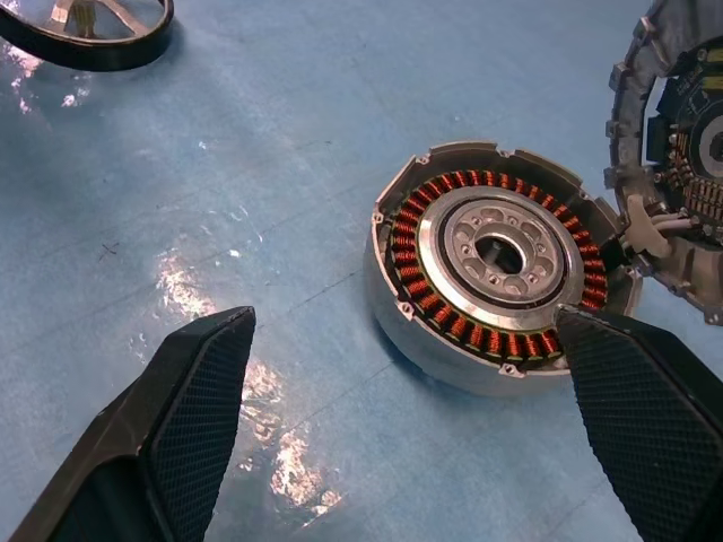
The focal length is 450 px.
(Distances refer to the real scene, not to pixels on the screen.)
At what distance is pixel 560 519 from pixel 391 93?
8.62 inches

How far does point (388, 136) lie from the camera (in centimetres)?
23.4

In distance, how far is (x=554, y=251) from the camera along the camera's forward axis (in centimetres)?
16.2

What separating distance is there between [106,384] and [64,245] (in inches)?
2.41

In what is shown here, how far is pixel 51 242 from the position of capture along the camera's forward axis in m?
0.173

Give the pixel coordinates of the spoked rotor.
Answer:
(89, 32)

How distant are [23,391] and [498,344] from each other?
0.158m

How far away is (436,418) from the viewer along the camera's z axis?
16.7cm

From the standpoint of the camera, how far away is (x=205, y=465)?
0.240 ft

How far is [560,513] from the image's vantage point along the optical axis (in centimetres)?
15.8

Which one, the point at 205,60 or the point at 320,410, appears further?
the point at 205,60

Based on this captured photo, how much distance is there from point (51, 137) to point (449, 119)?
197 mm

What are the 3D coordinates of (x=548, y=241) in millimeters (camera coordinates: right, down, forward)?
(71, -11, 164)

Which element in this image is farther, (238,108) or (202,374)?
(238,108)

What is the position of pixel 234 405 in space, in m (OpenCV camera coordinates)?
(-0.024, 0.027, 0.088)

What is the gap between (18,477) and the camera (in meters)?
0.131

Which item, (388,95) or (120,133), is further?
(388,95)

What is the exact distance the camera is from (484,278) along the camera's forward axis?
15.5cm
